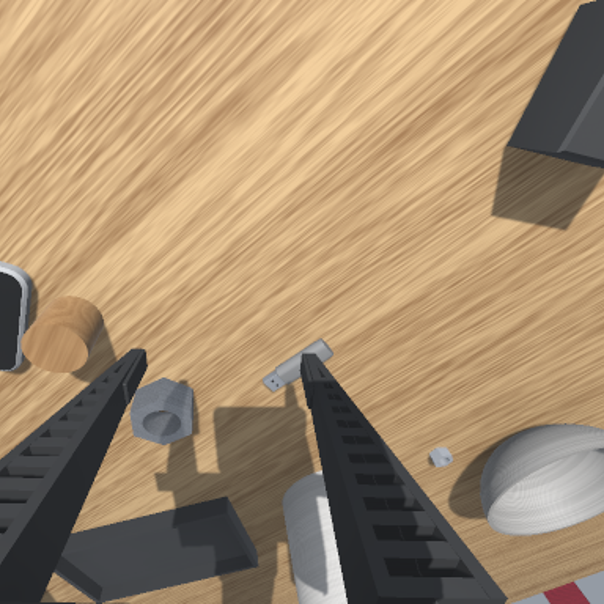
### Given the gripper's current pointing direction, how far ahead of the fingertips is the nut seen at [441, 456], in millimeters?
91mm.

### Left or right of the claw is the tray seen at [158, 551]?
Left.

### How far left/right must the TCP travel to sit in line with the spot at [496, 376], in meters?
Right 0.20m.

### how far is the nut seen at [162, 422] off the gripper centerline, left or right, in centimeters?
Left 5cm.

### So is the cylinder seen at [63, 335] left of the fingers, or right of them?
Left.

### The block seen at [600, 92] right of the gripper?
Yes.

